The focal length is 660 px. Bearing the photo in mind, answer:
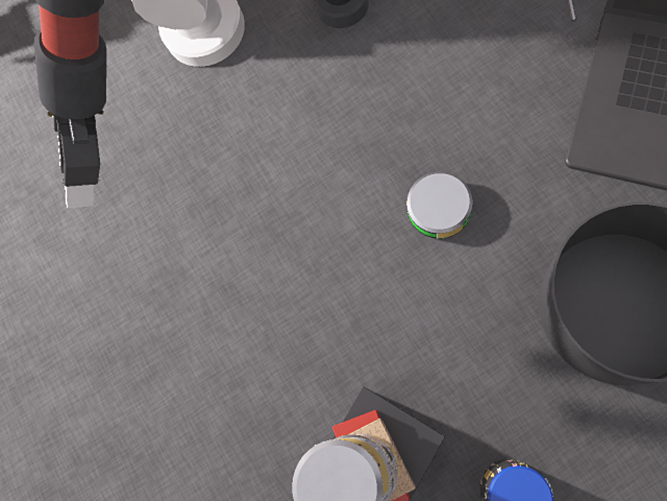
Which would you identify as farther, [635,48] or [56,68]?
[635,48]

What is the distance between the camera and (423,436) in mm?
740

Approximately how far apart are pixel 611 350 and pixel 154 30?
0.814 metres

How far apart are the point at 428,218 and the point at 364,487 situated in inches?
17.99

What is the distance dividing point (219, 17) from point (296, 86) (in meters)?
0.154

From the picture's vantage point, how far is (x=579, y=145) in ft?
2.885

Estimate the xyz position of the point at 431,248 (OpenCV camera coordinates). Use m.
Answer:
(0.132, -0.002, 0.886)

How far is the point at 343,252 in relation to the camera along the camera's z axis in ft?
2.962

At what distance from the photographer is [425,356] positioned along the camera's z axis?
851 millimetres

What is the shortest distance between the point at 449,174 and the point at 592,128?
20.3cm

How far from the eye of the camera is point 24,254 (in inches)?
38.38

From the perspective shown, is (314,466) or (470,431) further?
(470,431)

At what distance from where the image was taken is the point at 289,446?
0.847 metres

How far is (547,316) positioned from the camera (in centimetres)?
78.6

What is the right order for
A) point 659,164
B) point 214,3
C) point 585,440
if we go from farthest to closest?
1. point 214,3
2. point 659,164
3. point 585,440

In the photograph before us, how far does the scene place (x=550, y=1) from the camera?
0.953 m

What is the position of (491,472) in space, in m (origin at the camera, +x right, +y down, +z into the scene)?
(0.176, 0.247, 0.736)
